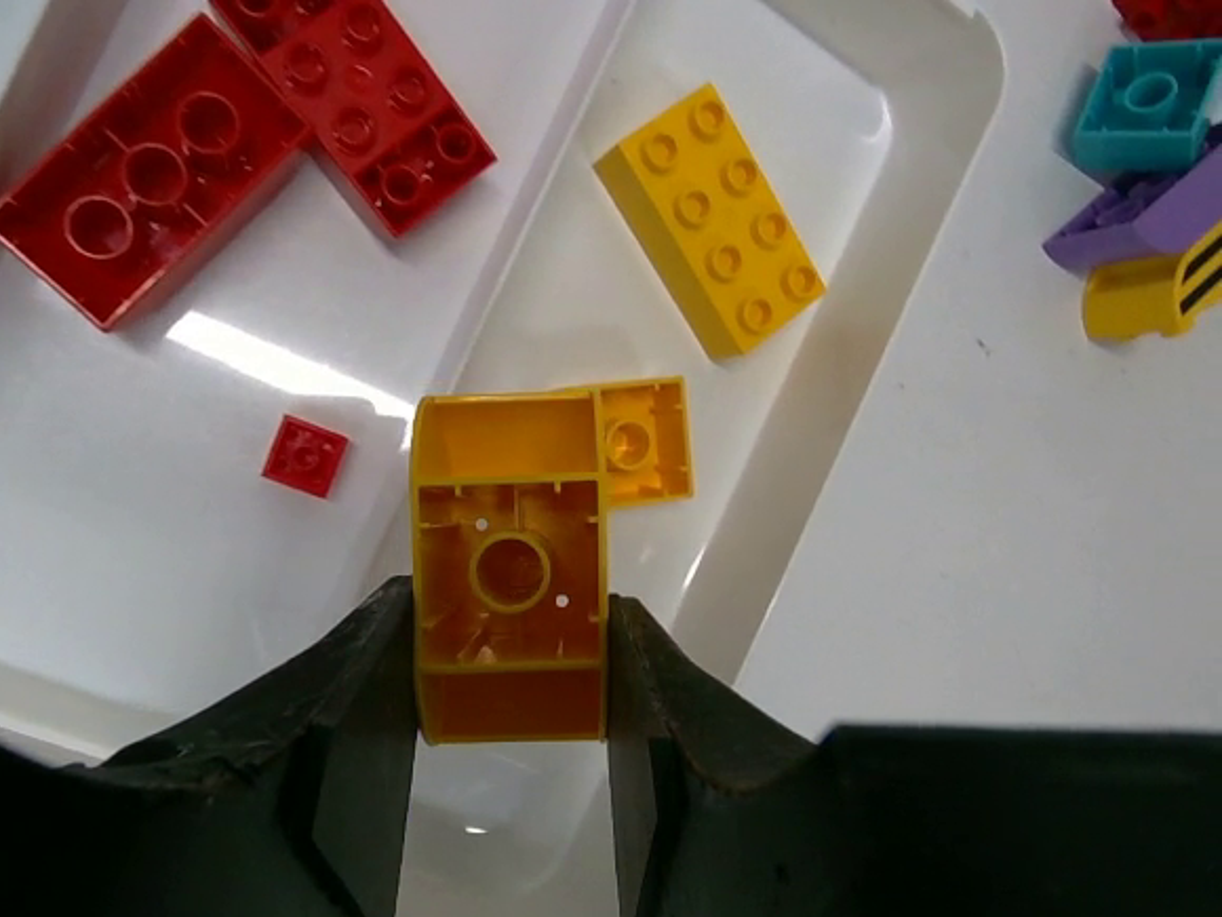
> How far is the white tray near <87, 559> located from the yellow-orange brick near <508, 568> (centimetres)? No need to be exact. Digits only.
12
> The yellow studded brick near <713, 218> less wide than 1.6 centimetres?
No
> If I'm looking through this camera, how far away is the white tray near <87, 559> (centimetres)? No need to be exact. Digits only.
20
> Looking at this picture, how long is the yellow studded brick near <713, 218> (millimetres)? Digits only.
62
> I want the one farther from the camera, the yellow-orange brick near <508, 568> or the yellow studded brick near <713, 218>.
yellow studded brick
